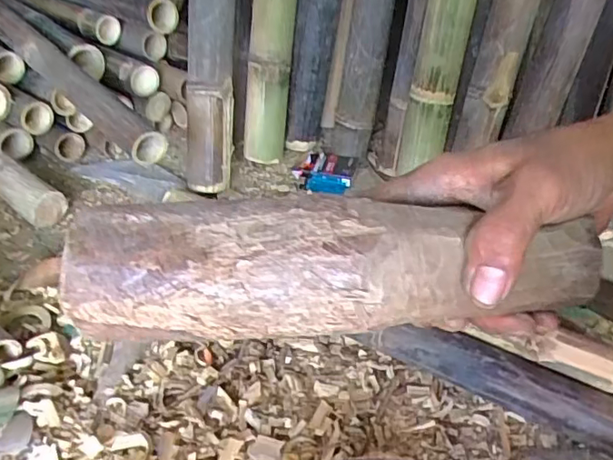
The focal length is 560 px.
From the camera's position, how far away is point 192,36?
848mm

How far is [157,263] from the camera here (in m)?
0.24

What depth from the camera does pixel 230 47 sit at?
0.86m

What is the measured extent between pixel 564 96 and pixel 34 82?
0.80 m

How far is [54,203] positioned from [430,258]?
725 millimetres

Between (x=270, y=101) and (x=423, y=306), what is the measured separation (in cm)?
71.0

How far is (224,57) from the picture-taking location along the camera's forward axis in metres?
0.85

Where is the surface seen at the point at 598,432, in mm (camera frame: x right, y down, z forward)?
(291, 202, 544)

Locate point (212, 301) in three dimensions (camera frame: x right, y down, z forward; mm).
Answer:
(-40, 31, 245)

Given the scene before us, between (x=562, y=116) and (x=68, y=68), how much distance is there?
720 mm

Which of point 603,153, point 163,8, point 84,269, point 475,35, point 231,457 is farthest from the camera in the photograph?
point 163,8

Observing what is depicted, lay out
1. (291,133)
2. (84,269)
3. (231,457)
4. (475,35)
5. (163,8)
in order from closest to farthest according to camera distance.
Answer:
(84,269)
(231,457)
(475,35)
(163,8)
(291,133)

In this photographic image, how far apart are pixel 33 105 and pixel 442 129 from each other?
62.2 cm

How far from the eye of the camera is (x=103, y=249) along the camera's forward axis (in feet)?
0.80

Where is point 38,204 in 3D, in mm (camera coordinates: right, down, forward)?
(-380, -37, 824)

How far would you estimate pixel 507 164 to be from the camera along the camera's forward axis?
273 mm

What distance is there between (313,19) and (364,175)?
0.27m

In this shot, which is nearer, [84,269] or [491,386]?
[84,269]

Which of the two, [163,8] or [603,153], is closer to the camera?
[603,153]

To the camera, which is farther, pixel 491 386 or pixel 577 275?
pixel 491 386

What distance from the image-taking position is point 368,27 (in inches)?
33.65

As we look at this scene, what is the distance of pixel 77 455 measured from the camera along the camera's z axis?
0.58m

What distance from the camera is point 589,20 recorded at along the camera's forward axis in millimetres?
712
